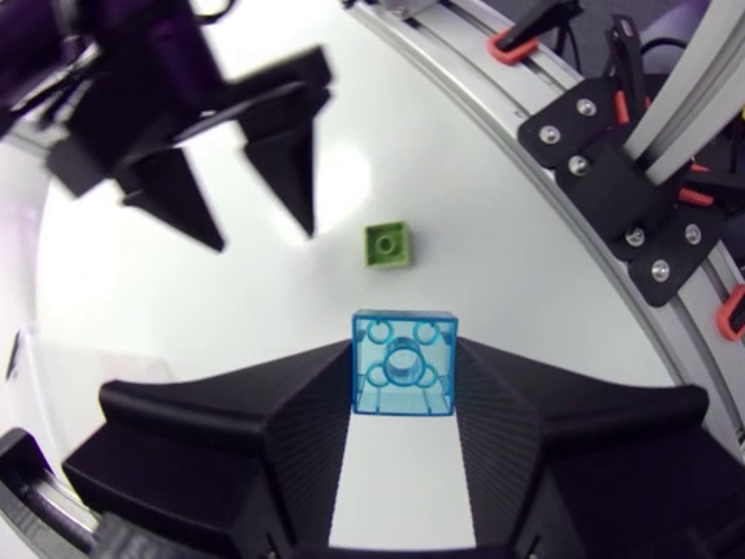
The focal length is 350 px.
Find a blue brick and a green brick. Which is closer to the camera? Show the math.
Blue brick: at (402, 339), depth: about 10.4 cm
Green brick: at (388, 239), depth: about 26.7 cm
Compare the depths: 10.4 < 26.7
Answer: blue brick
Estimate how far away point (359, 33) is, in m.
0.33
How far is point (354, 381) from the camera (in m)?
0.10
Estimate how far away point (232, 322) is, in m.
0.30
